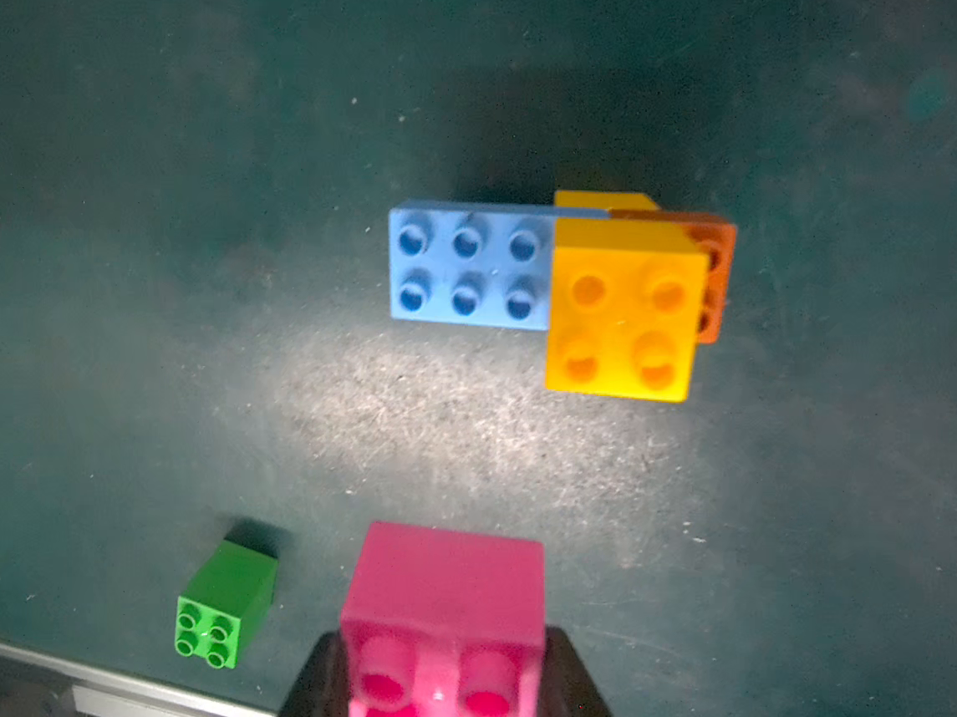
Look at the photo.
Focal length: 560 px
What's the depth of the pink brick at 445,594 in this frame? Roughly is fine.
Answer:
9 centimetres.
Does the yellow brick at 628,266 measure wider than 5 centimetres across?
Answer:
Nope.
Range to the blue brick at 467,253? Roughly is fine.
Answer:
16 centimetres.
